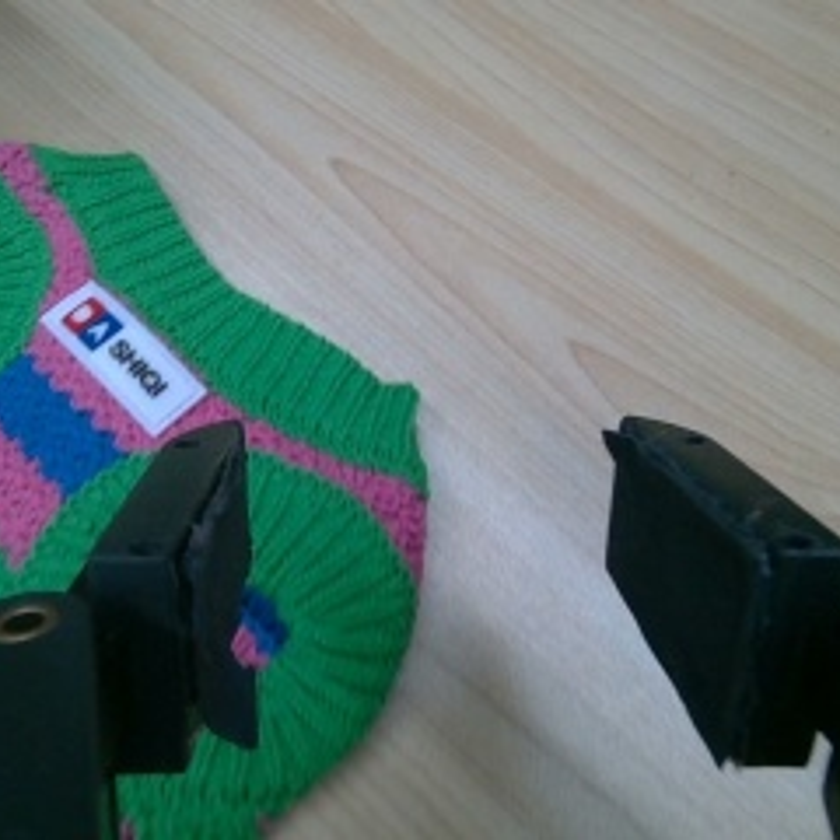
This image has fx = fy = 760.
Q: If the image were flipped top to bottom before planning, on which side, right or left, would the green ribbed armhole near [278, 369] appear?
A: left
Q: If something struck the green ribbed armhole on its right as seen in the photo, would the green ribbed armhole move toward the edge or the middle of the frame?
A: the edge
